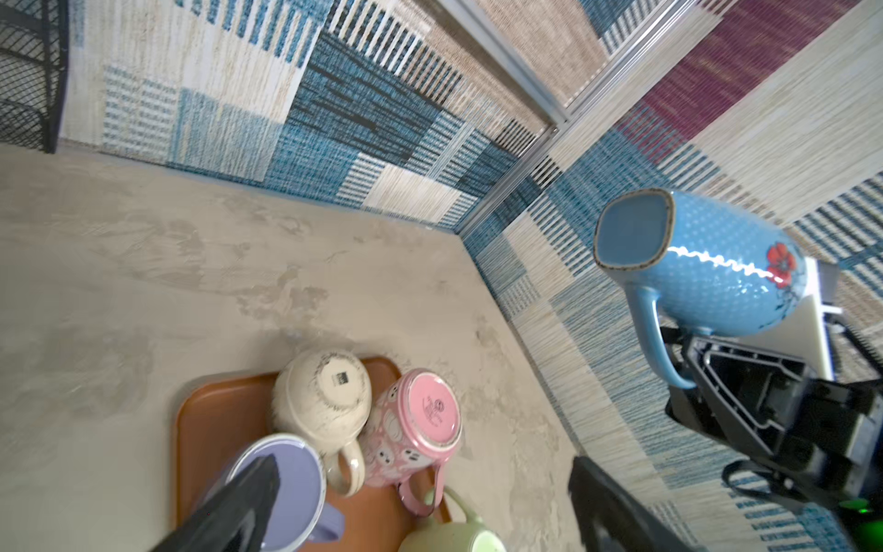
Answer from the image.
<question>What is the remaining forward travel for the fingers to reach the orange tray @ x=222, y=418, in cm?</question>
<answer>15.0 centimeters along the approach axis.</answer>
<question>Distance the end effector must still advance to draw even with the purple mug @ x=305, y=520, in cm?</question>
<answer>It's 6.5 centimeters.</answer>
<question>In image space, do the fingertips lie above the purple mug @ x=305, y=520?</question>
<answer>Yes.</answer>
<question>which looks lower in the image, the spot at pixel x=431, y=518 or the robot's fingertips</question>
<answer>In the image, the spot at pixel x=431, y=518 appears lower than the robot's fingertips.</answer>
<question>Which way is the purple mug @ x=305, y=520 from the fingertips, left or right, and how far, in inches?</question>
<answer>About 3.4 inches to the left, I think.</answer>
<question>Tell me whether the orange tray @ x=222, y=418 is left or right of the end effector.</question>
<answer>Left for the orange tray @ x=222, y=418.</answer>
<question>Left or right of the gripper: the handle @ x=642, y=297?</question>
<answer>Right, no doubt.</answer>
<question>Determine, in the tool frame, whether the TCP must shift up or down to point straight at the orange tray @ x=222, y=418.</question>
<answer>To aim directly at the orange tray @ x=222, y=418, the end effector must shift, in its own frame, down.</answer>
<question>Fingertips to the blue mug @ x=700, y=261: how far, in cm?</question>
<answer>The fingertips are 18.1 centimeters from the blue mug @ x=700, y=261.</answer>
